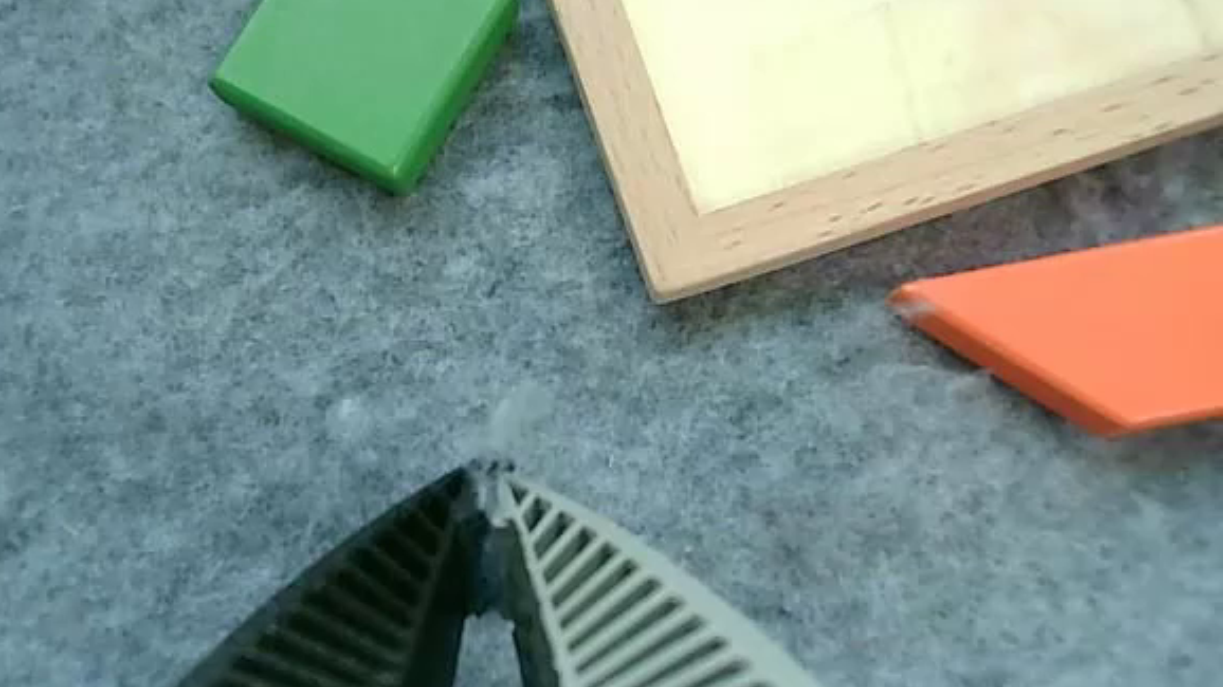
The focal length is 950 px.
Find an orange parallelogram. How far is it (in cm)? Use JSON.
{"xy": [1097, 328], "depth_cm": 12.8}
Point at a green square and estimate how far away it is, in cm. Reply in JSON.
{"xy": [367, 47], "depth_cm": 14.4}
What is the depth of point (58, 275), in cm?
15.3
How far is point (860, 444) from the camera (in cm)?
13.6
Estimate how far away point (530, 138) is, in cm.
14.9
